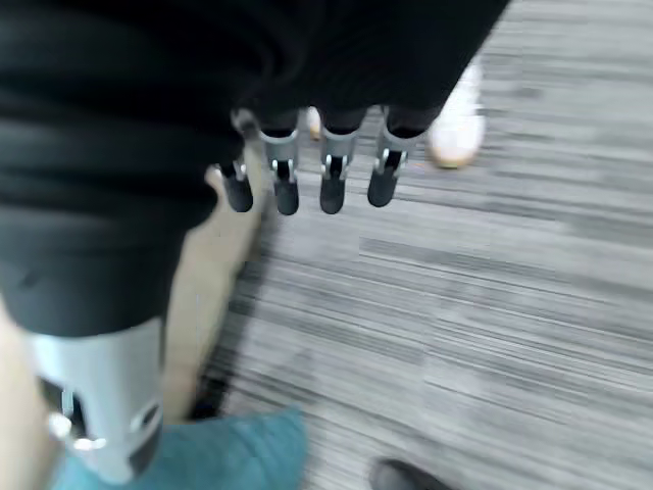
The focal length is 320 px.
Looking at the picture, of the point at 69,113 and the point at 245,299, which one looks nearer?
the point at 69,113

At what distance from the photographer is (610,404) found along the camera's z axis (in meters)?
0.467

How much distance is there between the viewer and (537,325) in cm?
52.6

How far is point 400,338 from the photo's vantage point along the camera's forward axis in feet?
1.849

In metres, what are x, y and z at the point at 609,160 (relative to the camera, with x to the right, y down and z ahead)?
(0.552, -0.185, 0.594)

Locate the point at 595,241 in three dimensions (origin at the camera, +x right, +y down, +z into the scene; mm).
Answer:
(485, -33, 551)

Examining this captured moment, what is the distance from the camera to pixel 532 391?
495 millimetres

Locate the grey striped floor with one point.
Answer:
(510, 327)

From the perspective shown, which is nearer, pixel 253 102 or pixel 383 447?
pixel 253 102

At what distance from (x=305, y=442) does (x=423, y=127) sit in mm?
550

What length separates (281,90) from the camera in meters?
0.075

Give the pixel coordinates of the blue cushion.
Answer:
(225, 449)

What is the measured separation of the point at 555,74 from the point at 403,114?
0.840 metres

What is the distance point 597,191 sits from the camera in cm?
58.0

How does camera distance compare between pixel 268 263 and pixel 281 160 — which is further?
pixel 268 263

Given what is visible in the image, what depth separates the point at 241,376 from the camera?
60.1cm

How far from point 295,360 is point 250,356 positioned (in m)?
0.089

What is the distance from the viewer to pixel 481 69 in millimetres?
724
